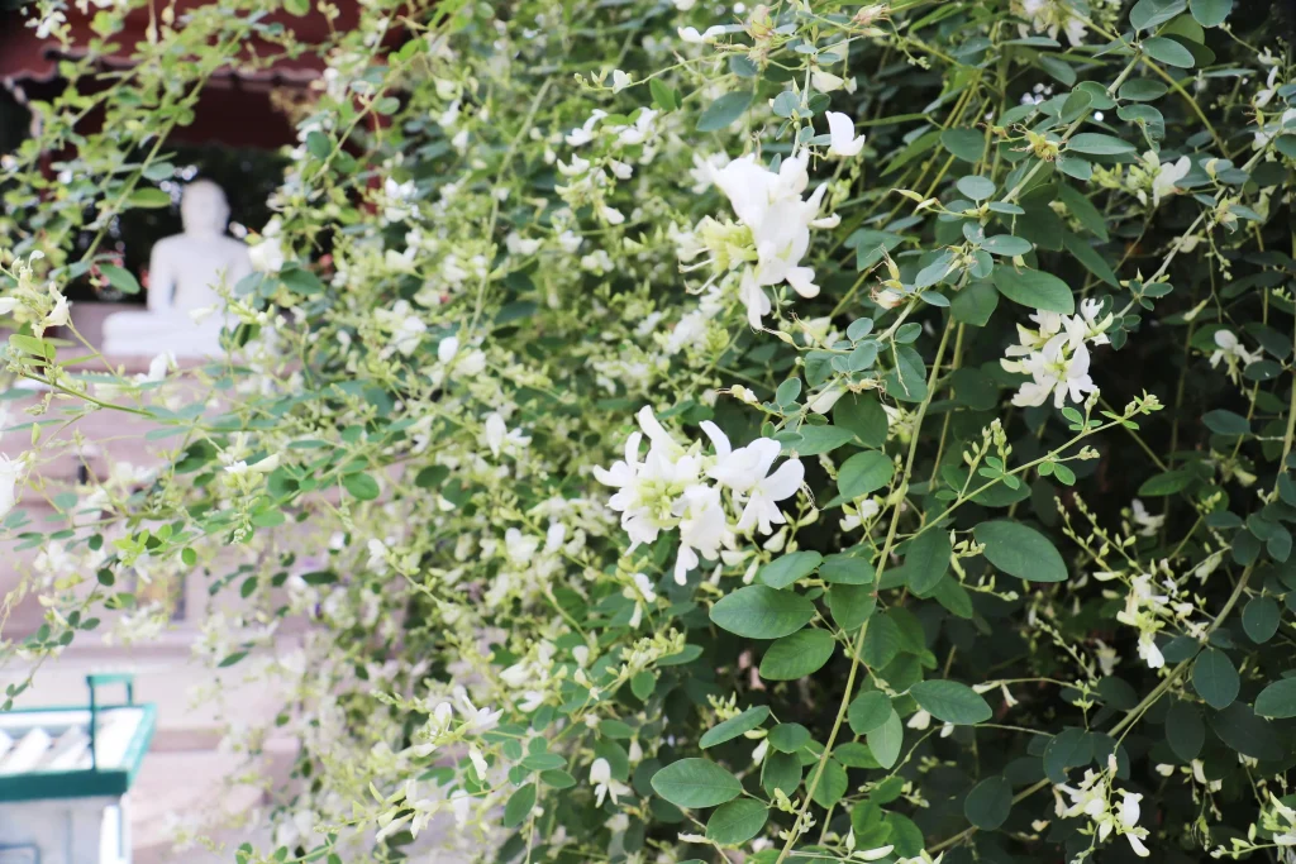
Estimate the actual length of the white flower seen at x=773, y=224. (Unit: inches) Answer: 1.7
Work out how far the green leaf seen at x=762, y=611 is from the camera's viewpoint. (Unit: inches) Answer: 14.7
From the image, estimate how long the green leaf seen at x=762, y=611 really is. (Unit: inches) Answer: 1.1
What's the flower cluster seen at x=697, y=491's width (inches)? Answer: 2.0
Determine whether the green leaf seen at x=762, y=611 is narrower than 1 in. True or false? Answer: true
How far away from the viewer does the flower cluster seen at x=697, y=491 sit (inches)? Answer: 13.8
